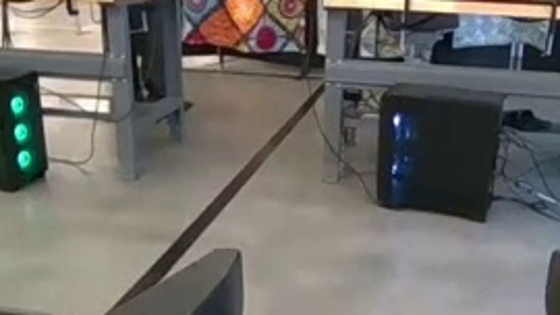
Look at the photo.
Of the two, point (193, 214) and point (102, 299), the one nearest the camera is point (102, 299).
Of the two, point (177, 73) and point (542, 235), the one nearest the camera is point (542, 235).
Of the two, point (249, 311) and point (249, 237), the one nearest the camera is point (249, 311).
The depth of point (146, 162) is three hundred thirty-three centimetres.
A straight line from point (177, 73) to point (542, 235) would be one hundred ninety-nine centimetres long.
